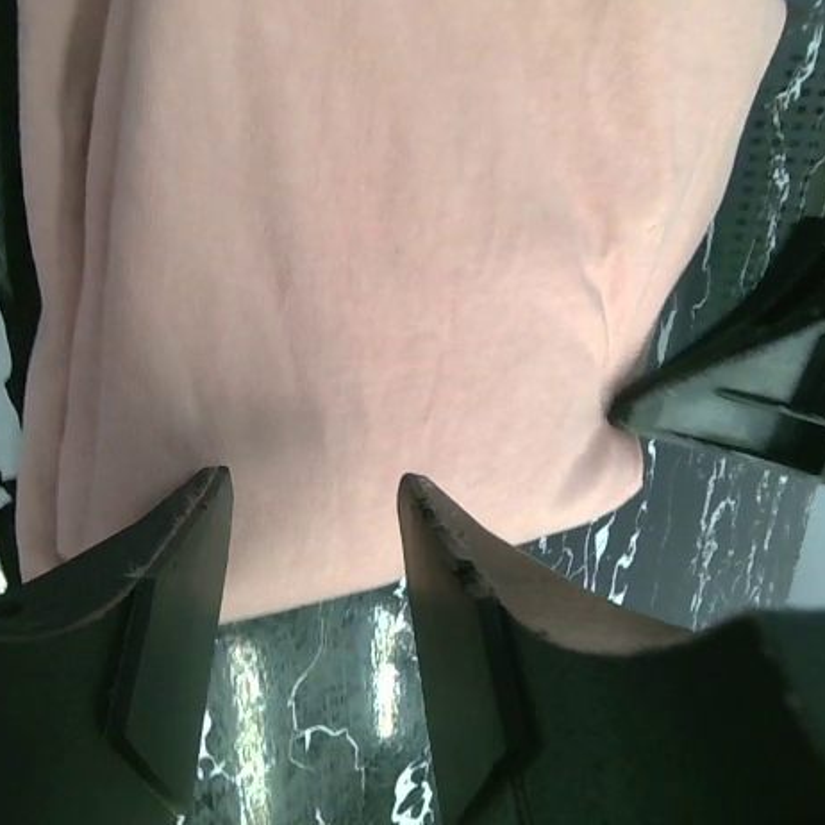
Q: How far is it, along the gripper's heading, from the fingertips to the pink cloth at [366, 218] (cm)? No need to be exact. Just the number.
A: 7
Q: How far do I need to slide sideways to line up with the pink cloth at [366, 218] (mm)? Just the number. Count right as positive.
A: +12
